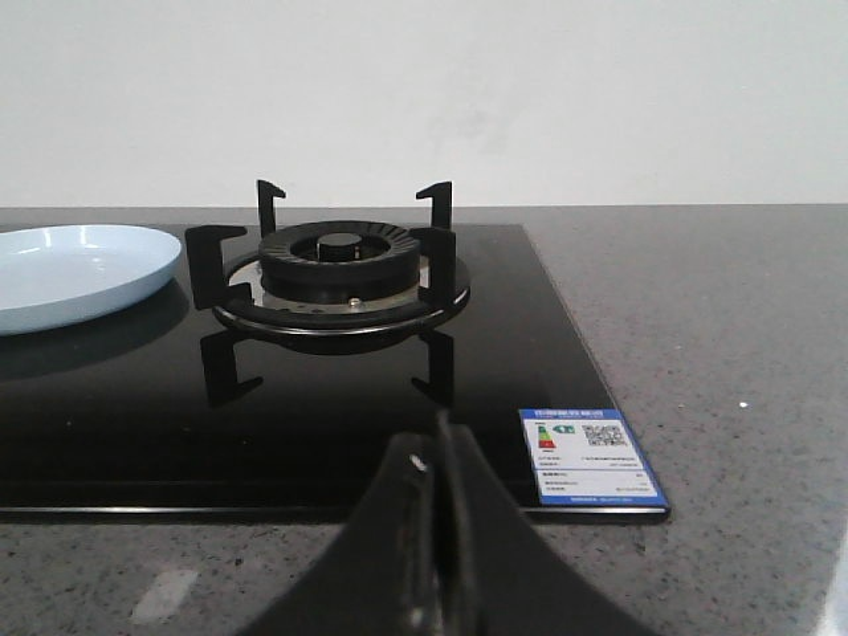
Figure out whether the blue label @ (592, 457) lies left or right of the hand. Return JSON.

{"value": "right"}

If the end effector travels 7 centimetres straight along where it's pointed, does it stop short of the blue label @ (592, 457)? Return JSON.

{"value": true}

